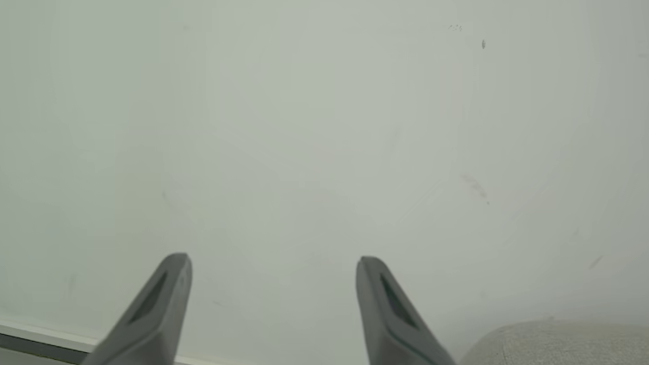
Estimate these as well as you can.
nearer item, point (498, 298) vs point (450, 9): point (450, 9)
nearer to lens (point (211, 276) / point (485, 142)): point (485, 142)
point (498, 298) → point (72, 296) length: 0.711 metres
